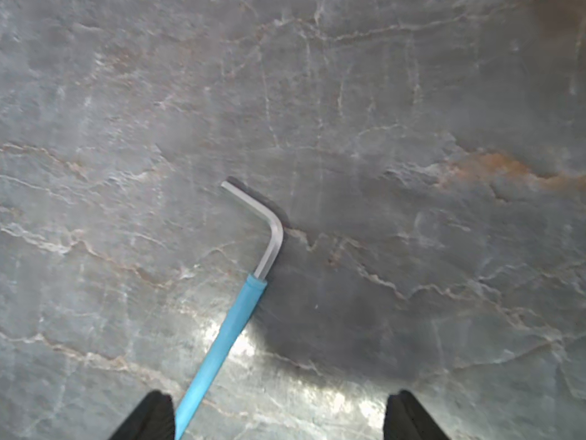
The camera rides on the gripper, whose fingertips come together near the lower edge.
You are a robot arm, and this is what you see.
Q1. Is the separation between the blue hex key at (x=221, y=340) and the tool tip below 2 cm? Write 1 for yes and 0 for no.
A1. 0

